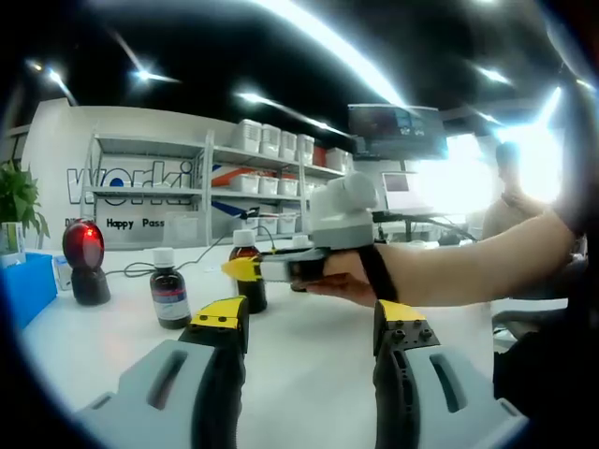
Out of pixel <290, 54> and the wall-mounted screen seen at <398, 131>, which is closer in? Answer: the wall-mounted screen seen at <398, 131>
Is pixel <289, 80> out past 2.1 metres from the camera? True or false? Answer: true
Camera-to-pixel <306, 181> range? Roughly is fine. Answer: 3.7 metres
